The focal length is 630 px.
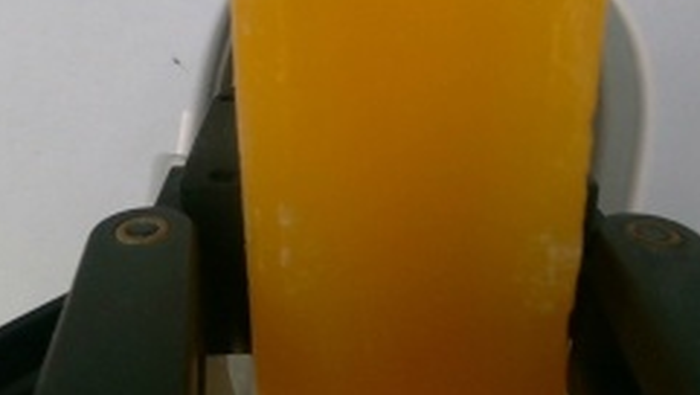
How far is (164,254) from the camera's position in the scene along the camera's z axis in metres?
0.074

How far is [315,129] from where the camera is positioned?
0.224ft

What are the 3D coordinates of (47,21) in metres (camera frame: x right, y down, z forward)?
(-0.092, -0.053, 0.184)

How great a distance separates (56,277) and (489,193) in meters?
0.157

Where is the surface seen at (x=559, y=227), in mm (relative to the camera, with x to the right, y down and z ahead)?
(24, 3, 74)

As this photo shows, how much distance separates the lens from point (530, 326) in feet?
0.251

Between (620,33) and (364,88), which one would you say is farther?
(620,33)

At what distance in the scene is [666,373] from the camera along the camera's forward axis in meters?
0.061

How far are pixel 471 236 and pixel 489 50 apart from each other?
0.82 inches

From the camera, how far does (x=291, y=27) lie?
65 millimetres

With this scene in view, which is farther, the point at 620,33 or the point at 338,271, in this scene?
the point at 620,33

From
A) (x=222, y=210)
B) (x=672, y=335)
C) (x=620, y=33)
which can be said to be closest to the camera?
(x=672, y=335)

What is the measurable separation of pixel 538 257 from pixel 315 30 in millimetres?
36

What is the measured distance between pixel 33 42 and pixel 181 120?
0.054 meters

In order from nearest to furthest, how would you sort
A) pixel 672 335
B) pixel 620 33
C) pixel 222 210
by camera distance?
pixel 672 335, pixel 222 210, pixel 620 33

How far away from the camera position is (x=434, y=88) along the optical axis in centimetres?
6.8

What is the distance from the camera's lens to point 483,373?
7.7 centimetres

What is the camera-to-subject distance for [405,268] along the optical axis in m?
0.073

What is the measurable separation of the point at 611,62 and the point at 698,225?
4.7 centimetres

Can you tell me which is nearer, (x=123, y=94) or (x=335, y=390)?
(x=335, y=390)

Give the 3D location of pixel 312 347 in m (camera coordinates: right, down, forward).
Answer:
(-0.005, 0.017, 0.075)

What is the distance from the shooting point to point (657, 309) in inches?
2.63

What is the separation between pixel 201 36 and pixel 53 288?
8.8 centimetres
